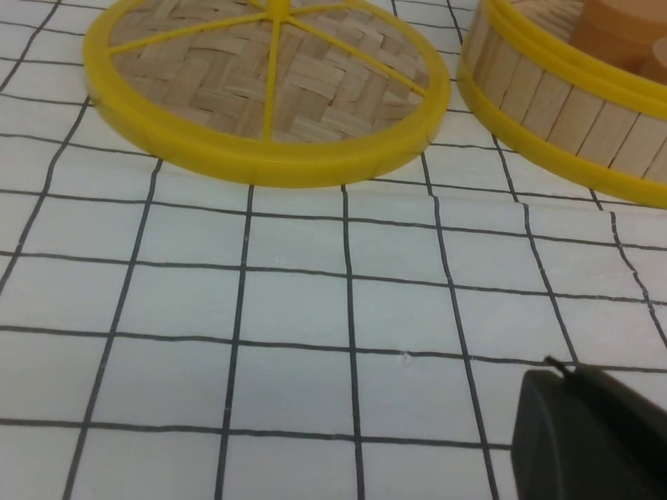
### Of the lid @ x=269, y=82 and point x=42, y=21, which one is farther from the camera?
point x=42, y=21

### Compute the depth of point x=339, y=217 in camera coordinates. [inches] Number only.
12.6

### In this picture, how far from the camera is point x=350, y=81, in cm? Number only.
36.6

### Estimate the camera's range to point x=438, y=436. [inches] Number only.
9.3

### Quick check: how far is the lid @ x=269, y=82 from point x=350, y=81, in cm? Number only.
4.9

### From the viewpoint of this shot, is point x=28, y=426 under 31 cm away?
Yes.

